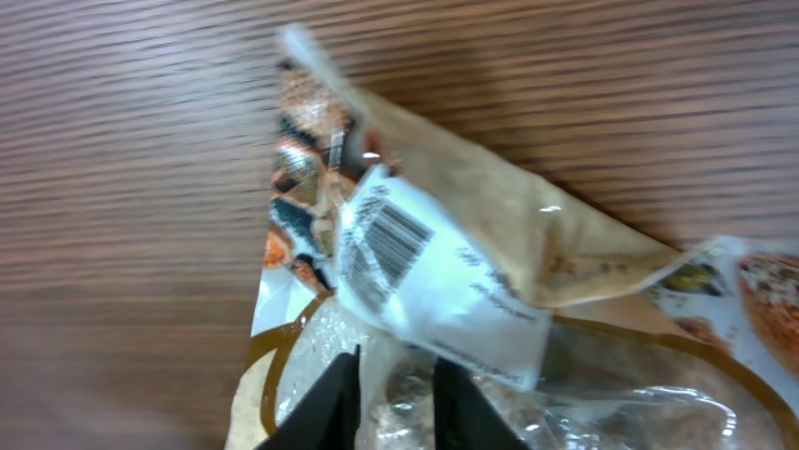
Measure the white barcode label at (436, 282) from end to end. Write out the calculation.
Actual size ≈ 5.8 cm
Edges: (341, 222), (543, 349)
Apparent size = sqrt((543 - 341)^2 + (349 - 222)^2) = 239 px
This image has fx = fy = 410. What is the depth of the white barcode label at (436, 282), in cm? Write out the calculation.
Distance = focal length * actual size / apparent size = 410 * 5.8 / 239 = 9.9 cm
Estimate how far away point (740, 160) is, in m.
0.09
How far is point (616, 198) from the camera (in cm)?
9.7
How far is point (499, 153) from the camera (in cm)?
9.8
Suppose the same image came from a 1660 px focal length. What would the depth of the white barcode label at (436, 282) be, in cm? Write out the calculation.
Distance = focal length * actual size / apparent size = 1660 * 5.8 / 239 = 40.3 cm
